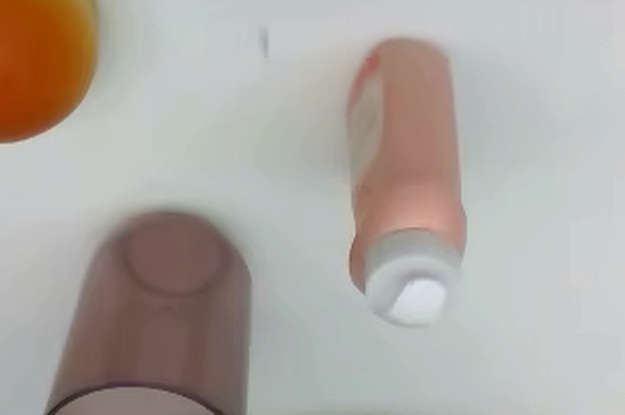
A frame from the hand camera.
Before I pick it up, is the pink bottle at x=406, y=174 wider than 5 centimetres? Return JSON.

{"value": false}

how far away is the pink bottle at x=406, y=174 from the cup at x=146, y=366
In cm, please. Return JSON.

{"value_cm": 10.6}

